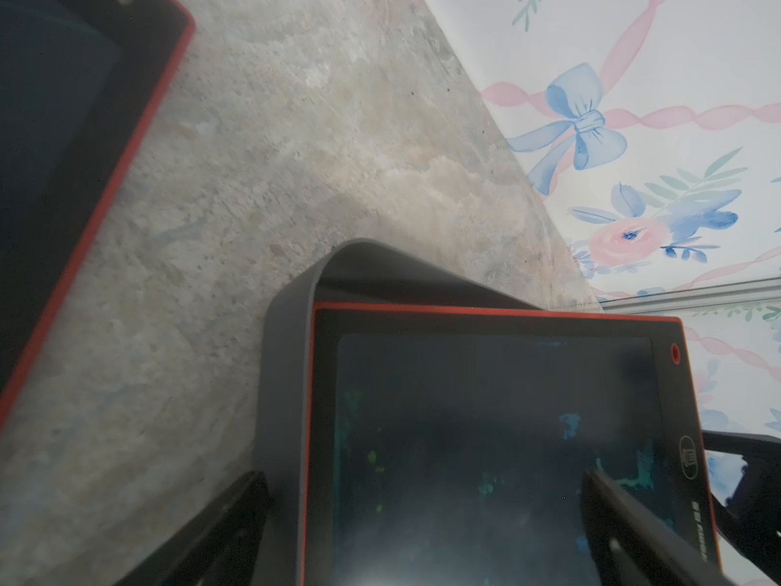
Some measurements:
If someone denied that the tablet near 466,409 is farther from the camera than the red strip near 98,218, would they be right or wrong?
wrong

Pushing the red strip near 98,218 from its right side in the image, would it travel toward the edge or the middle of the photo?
the edge

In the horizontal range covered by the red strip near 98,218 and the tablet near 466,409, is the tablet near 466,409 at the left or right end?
right

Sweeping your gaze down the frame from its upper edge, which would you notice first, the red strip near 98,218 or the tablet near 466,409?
the red strip

